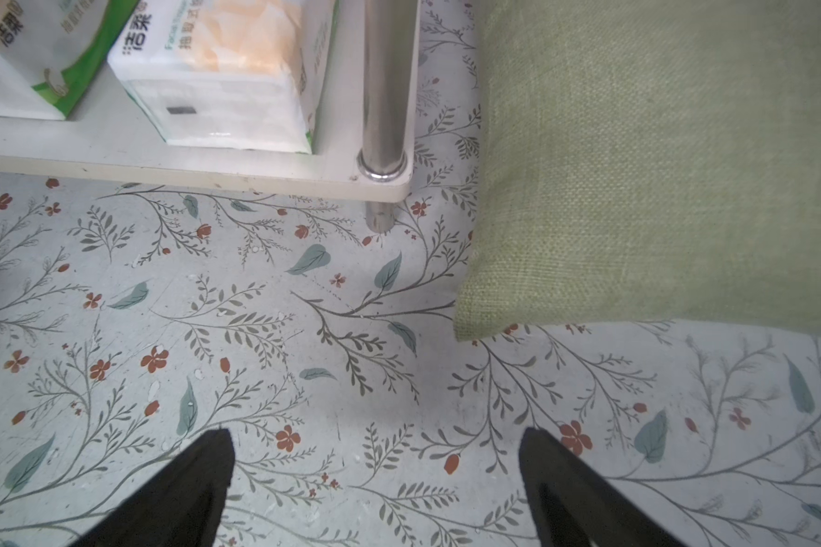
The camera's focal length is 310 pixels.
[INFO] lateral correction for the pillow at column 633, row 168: right
